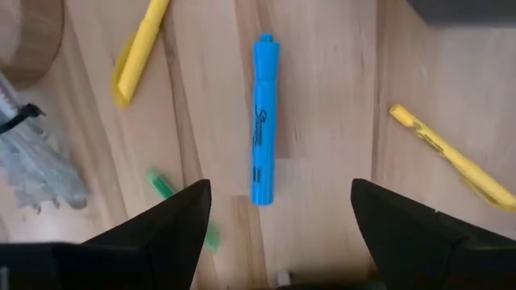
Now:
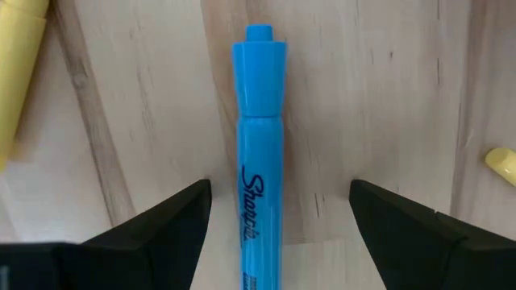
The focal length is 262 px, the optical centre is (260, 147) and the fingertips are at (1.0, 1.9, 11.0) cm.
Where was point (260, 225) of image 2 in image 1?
[264, 139]
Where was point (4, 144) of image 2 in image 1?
[128, 96]
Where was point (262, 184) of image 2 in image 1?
[265, 115]
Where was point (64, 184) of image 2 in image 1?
[155, 120]
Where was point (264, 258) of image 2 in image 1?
[265, 158]
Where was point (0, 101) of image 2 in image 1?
[133, 72]
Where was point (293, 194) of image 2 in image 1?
[283, 128]
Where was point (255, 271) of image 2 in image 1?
[260, 166]
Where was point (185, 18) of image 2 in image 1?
[228, 27]
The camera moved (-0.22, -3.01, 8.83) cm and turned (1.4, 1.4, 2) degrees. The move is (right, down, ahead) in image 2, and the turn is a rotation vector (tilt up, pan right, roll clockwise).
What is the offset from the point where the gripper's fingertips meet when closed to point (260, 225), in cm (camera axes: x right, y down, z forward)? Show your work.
Same point in image 1: (264, 139)
Lens distortion: small
With the camera's turn undone = (264, 139) rotated by (-1.4, -1.4, -2) degrees = (257, 145)
Parallax in y = 145 - 225 = -80 px
Pixels from centre = 145 - 147 = -2 px
Depth = (focal length · move down - pixels from centre · move ahead) / parallax = (262 · (-3.01) - (-2) · 8.83) / (-80) = (-788.62 - (-17.66)) / (-80) = -770.96 / (-80) = 9.6 cm
Right of the camera = (x - centre x) · depth / focal length = (260 - 260) · 9.6 / 262 = 0.0 cm
Down from the camera = (y - centre y) · depth / focal length = (225 - 147) · 9.6 / 262 = 2.9 cm
From the fingertips = (right, down, depth) - fingertips = (0.0, 2.9, 9.6) - (1.0, 1.9, 11.0) = (-1.0, 1.0, -1.4) cm
Is that point where the fingertips would close? yes
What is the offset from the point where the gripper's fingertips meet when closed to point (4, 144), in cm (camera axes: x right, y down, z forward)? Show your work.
Same point in image 1: (128, 96)
Lens distortion: small
With the camera's turn undone = (128, 96) rotated by (-1.4, -1.4, -2) degrees = (119, 107)
Parallax in x = 119 - 4 = 115 px
Pixels from centre = 119 - 260 = -141 px
Depth = (focal length · move right - pixels from centre · move ahead) / parallax = (262 · (-0.22) - (-141) · 8.83) / 115 = (-57.64 - (-1245.03)) / 115 = 1187.39 / 115 = 10.3 cm
Right of the camera = (x - centre x) · depth / focal length = (4 - 260) · 10.3 / 262 = -10.1 cm
Down from the camera = (y - centre y) · depth / focal length = (144 - 147) · 10.3 / 262 = -0.1 cm
From the fingertips = (right, down, depth) - fingertips = (-10.1, -0.1, 10.3) - (1.0, 1.9, 11.0) = (-11.1, -2.0, -0.7) cm
Is that point where the fingertips would close? no
